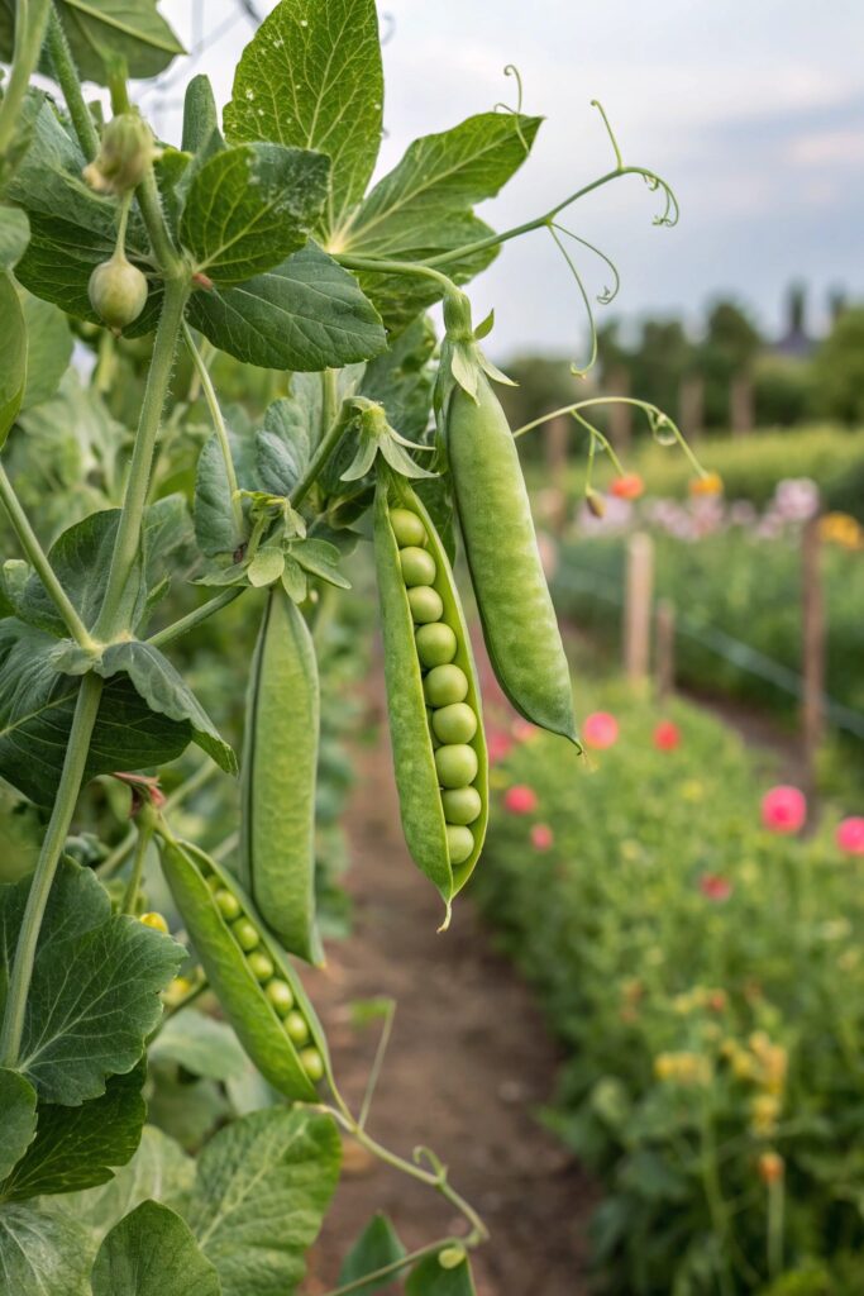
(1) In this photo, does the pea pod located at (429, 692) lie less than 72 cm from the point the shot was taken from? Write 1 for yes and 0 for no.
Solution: 1
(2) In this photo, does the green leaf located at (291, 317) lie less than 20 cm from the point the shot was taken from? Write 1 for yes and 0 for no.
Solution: 0
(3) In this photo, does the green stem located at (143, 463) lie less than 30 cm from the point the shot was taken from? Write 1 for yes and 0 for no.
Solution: 0
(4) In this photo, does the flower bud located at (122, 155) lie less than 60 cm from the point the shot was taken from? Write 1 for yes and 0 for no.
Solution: 1
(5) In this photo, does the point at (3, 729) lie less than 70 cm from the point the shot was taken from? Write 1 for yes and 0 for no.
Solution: 1
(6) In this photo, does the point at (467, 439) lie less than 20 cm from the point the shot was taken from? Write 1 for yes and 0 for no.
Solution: 0
